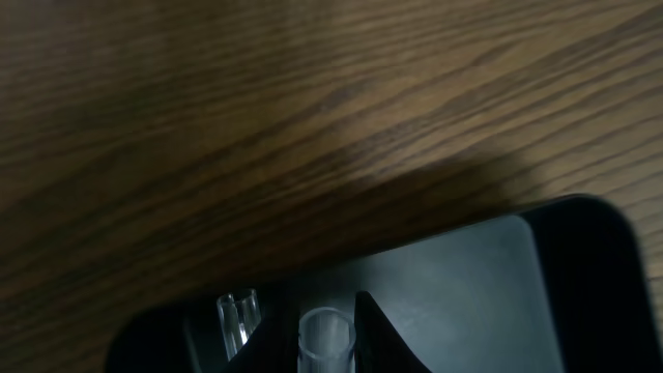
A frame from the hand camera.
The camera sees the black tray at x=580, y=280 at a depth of 0.138 m.
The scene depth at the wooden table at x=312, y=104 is 0.156 m.
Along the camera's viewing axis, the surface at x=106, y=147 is 0.150 m out.
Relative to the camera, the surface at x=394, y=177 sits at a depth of 0.157 m.
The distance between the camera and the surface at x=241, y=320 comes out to 0.148 m.
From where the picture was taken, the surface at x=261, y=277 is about 0.152 m away.
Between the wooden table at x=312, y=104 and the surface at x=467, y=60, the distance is 0.078 m.
